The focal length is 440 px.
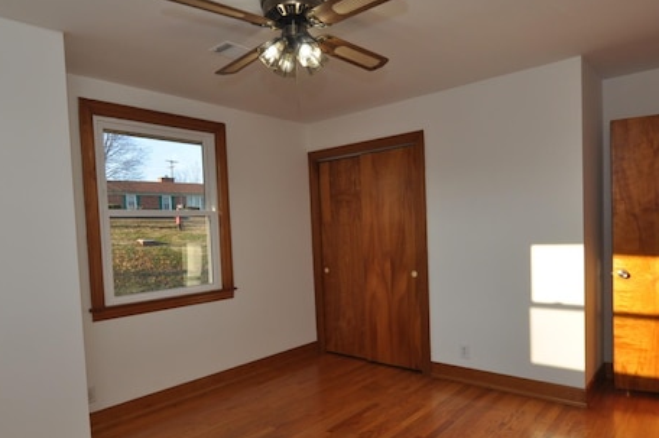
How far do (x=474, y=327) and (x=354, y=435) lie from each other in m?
1.46

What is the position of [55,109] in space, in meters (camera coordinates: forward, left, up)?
(2.48, 1.52, 0.60)

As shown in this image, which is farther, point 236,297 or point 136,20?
point 236,297

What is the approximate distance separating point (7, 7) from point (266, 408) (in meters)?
2.95

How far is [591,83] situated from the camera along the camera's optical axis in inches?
137

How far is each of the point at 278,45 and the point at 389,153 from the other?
249 cm

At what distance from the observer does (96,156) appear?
3.27 metres

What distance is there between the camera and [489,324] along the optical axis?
3.62 m

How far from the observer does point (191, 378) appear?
368 centimetres

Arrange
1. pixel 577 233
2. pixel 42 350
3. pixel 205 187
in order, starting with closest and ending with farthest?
pixel 42 350 < pixel 577 233 < pixel 205 187

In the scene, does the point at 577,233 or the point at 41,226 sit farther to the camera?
the point at 577,233

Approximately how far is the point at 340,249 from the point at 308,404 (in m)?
1.78

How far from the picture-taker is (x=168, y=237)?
369cm

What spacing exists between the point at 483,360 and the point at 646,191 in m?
1.77

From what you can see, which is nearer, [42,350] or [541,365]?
[42,350]

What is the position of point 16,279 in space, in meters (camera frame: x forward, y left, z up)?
(2.30, 1.64, -0.32)

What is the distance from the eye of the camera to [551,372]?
3286 mm

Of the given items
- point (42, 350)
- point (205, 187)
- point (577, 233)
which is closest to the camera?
point (42, 350)

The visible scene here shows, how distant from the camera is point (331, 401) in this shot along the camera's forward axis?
11.3 feet

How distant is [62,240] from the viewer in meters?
2.47

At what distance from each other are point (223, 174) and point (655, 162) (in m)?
3.41

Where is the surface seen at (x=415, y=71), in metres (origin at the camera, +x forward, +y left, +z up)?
(3.36, -0.64, 1.08)

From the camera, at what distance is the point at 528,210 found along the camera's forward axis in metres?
3.43
